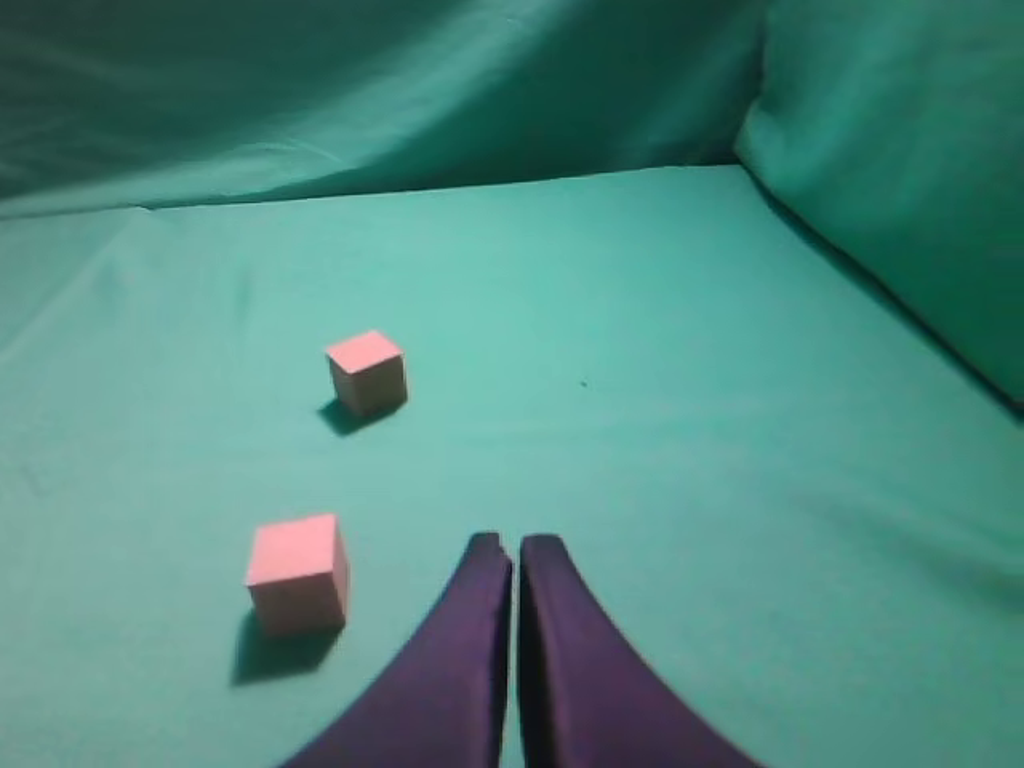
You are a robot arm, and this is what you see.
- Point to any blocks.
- (x=368, y=372)
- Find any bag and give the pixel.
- Not in view.
